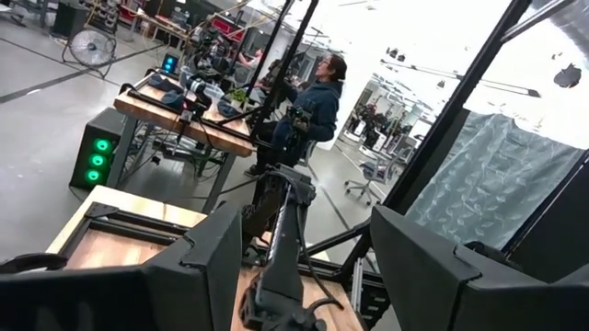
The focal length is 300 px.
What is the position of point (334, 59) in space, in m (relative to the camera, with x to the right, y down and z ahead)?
(0.332, -0.952, 2.603)

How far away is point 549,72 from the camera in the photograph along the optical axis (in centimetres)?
343.9

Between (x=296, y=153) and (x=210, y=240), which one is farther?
(x=296, y=153)

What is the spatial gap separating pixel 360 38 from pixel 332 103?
331.3cm

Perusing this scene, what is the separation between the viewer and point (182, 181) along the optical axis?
2739 millimetres

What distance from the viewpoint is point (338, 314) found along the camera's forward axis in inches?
32.56

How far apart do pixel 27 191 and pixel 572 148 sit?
3774mm

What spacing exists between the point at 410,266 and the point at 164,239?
797mm

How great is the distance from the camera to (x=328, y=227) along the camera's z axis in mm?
3504

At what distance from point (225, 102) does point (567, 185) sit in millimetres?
2556

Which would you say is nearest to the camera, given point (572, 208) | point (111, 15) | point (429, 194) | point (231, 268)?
point (231, 268)

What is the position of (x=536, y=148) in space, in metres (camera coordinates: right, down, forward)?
(1.831, -0.150, 2.254)

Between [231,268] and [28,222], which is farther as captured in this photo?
[28,222]

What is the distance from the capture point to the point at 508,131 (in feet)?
8.053

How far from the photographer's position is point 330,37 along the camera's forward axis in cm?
516.7

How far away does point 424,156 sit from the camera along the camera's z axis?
844 mm

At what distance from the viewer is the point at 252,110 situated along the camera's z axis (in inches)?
87.22
